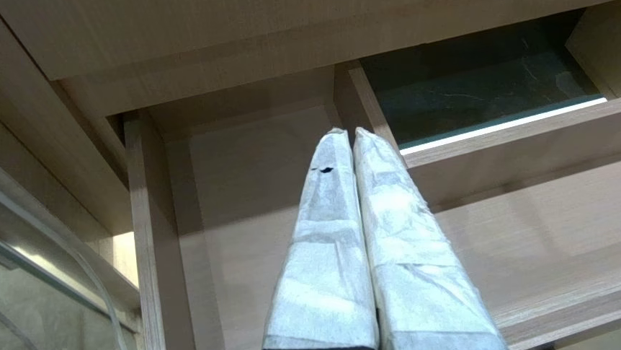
Which one is farther, camera-wise: pixel (x=612, y=126) or pixel (x=42, y=136)?

Pixel (x=612, y=126)

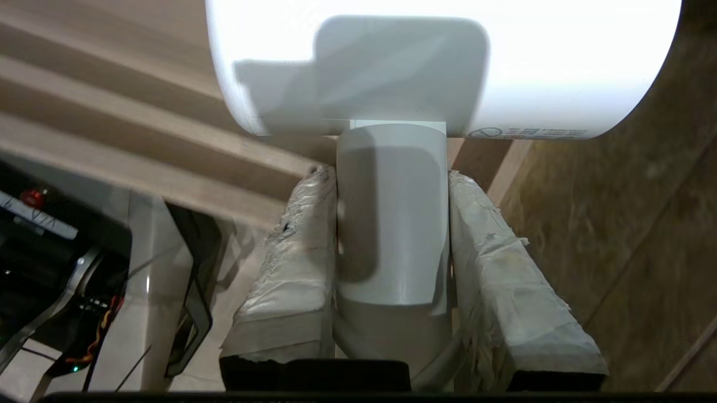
Which one is farther, camera-wise: pixel (x=709, y=302) or pixel (x=349, y=147)?

Pixel (x=709, y=302)

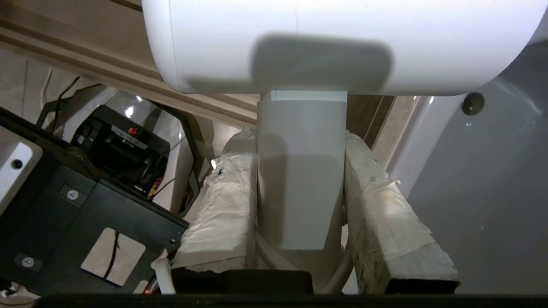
Which one is farther, camera-wise: pixel (x=46, y=220) or pixel (x=154, y=151)?

Pixel (x=154, y=151)

